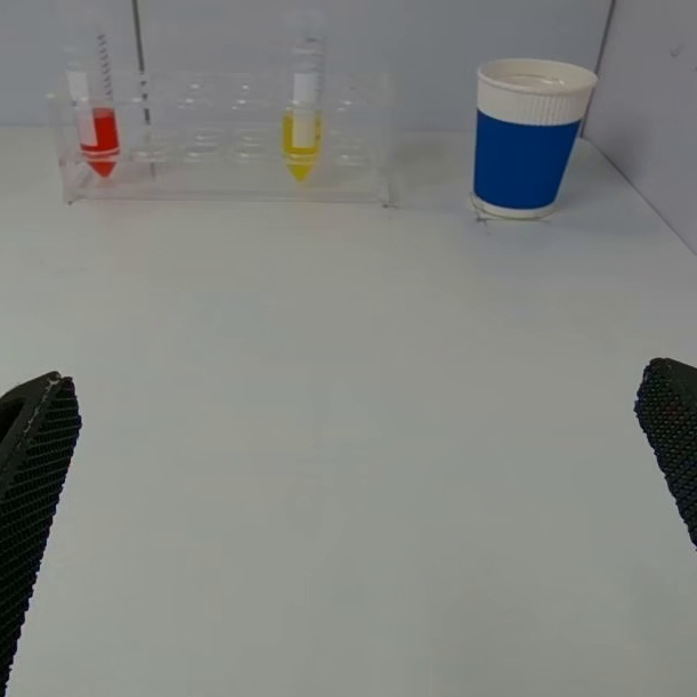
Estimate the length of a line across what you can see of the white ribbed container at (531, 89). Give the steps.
Physical size ≈ 10.8 cm
Edges: (531, 218), (538, 60)
Size in the image = √((538 − 531)² + (218 − 60)²) = 158 px
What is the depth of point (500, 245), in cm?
48.9
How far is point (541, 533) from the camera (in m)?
0.288
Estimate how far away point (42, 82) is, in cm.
65.5
